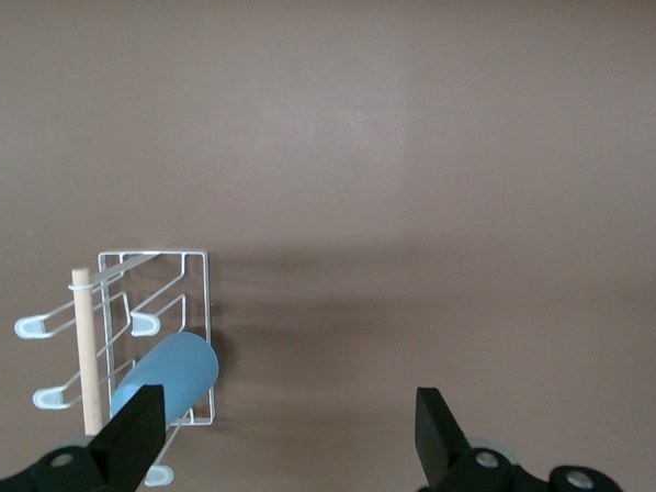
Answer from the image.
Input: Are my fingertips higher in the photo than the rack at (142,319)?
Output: no
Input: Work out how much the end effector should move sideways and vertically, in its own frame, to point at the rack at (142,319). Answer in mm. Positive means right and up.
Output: -151, -35
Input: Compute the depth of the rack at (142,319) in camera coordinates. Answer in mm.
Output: 383
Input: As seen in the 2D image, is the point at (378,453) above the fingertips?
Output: no
